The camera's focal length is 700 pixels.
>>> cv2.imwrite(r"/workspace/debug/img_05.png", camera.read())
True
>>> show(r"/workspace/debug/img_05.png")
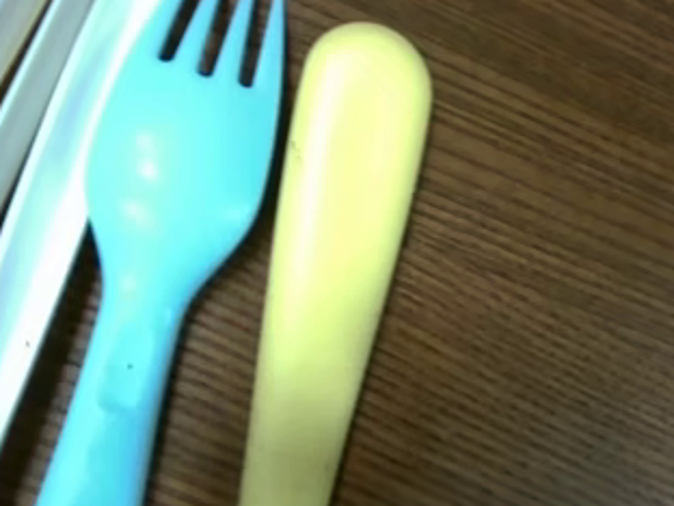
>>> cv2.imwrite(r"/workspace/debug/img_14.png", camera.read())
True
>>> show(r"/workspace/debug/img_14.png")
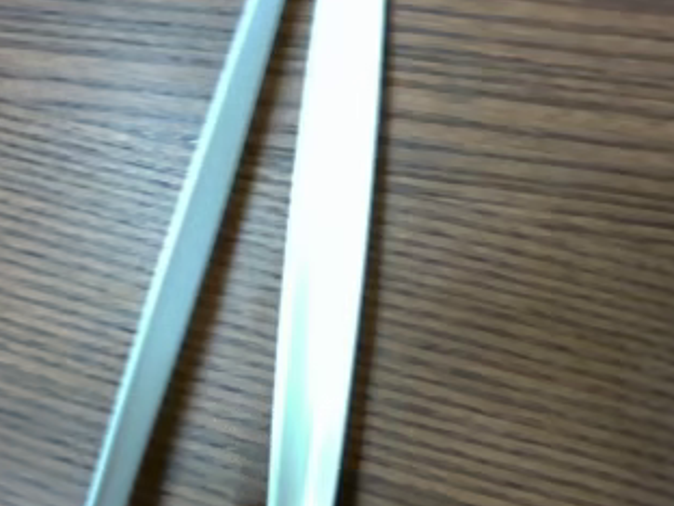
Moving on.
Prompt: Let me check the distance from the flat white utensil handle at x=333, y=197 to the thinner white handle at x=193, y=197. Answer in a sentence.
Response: distance from the flat white utensil handle at x=333, y=197 to the thinner white handle at x=193, y=197 is roughly 0.021m

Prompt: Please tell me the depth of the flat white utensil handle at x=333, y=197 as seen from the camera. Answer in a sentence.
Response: As far as I can tell, the flat white utensil handle at x=333, y=197 is 0.100m from the camera.

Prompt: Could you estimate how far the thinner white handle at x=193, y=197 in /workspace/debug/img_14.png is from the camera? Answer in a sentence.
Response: From where the picture was taken, the thinner white handle at x=193, y=197 in /workspace/debug/img_14.png is about 0.104m away.

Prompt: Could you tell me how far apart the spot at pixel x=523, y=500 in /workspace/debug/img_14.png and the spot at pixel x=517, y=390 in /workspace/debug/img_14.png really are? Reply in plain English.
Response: Straight-line distance, the spot at pixel x=523, y=500 in /workspace/debug/img_14.png to the spot at pixel x=517, y=390 in /workspace/debug/img_14.png: 0.015m.

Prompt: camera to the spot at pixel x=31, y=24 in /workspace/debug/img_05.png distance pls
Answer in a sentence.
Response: The distance from the camera to the spot at pixel x=31, y=24 in /workspace/debug/img_05.png comes out to 0.112m.

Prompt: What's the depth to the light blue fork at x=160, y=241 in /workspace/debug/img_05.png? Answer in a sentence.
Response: In camera coordinates, the light blue fork at x=160, y=241 in /workspace/debug/img_05.png has a depth of 0.105m.

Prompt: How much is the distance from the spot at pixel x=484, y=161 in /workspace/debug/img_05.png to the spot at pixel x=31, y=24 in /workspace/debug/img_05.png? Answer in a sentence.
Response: The spot at pixel x=31, y=24 in /workspace/debug/img_05.png lies at a distance from the spot at pixel x=484, y=161 in /workspace/debug/img_05.png of about 0.077m.

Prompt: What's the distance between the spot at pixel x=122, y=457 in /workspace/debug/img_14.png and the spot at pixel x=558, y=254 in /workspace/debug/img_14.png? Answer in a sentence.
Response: Taking depth into account, the spot at pixel x=122, y=457 in /workspace/debug/img_14.png and the spot at pixel x=558, y=254 in /workspace/debug/img_14.png are 0.071m apart.

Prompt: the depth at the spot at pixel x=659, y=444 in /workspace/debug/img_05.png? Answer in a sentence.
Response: The spot at pixel x=659, y=444 in /workspace/debug/img_05.png has a depth from the camera of 0.122m.

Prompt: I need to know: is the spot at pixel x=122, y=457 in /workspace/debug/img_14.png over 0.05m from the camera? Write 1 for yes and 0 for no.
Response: 1

